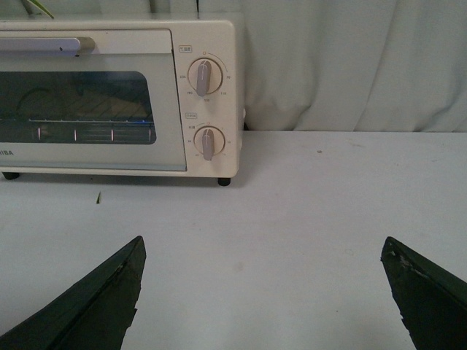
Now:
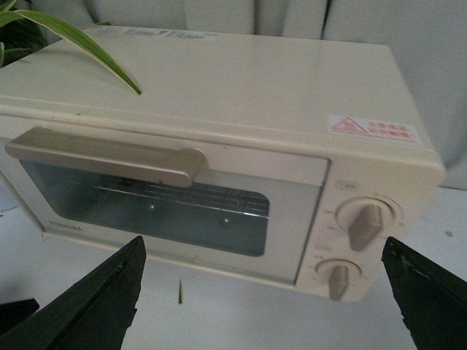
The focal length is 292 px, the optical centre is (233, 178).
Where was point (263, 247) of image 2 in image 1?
[154, 130]
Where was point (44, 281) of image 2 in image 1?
out of view
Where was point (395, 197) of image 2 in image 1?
[215, 53]
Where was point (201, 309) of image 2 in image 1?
[116, 206]
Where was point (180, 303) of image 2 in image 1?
[99, 204]
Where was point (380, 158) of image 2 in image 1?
[196, 22]
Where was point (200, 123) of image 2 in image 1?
[90, 21]
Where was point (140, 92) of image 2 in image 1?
[53, 18]
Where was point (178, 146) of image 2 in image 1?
[75, 35]
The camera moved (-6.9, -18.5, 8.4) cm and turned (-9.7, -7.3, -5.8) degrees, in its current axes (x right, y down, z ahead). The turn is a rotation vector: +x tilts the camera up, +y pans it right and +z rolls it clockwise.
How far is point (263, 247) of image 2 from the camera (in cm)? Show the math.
In image 1: (154, 130)
Lens distortion: small
Corrected for the turn = (154, 130) rotated by (9.7, 7.3, 5.8) degrees = (198, 73)
Shift in y = 73 - 247 = -174 px
Pixels from centre = 73 - 178 = -105 px
Depth = (focal length · move down - pixels from centre · move ahead) / shift = (292 · (-18.5) - (-105) · 8.4) / (-174) = (-5402 - (-882)) / (-174) = -4520 / (-174) = 26.0 cm
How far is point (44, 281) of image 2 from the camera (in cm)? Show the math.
In image 1: out of view, so can't triangulate
Depth ≈ 33.8 cm
